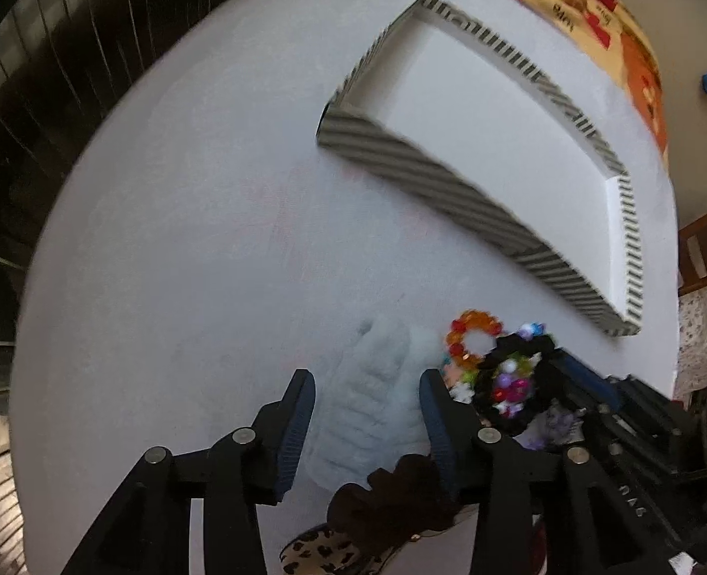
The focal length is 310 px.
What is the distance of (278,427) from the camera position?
0.080 metres

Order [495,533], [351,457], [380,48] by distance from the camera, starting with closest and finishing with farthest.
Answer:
[495,533] → [351,457] → [380,48]

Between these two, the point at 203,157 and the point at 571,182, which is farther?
the point at 571,182

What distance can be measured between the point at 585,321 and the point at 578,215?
0.105 metres

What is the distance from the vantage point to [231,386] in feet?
0.390

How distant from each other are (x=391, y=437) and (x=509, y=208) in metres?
0.172

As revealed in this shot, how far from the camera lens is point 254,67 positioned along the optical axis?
14.5 centimetres

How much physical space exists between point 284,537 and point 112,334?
0.405 ft

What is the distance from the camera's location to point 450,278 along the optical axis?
16.5 centimetres

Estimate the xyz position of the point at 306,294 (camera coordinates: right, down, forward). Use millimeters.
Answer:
(-21, 3, 137)

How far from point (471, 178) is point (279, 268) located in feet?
0.450

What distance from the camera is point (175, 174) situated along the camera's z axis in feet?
0.402

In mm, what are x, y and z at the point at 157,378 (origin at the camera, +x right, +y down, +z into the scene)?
(-84, 38, 107)

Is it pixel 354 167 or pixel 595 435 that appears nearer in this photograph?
pixel 595 435

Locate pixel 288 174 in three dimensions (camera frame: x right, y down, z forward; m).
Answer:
(-0.032, -0.056, 0.142)

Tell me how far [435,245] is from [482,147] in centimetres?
9.9

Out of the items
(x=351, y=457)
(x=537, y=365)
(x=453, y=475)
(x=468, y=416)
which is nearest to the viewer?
(x=453, y=475)

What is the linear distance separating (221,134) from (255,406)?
0.132m

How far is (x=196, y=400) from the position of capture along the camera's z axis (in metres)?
0.112

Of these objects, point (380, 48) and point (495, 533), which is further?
point (380, 48)

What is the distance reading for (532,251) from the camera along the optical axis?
176 mm

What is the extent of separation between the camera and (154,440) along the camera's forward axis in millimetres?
101

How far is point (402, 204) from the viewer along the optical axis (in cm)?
16.2
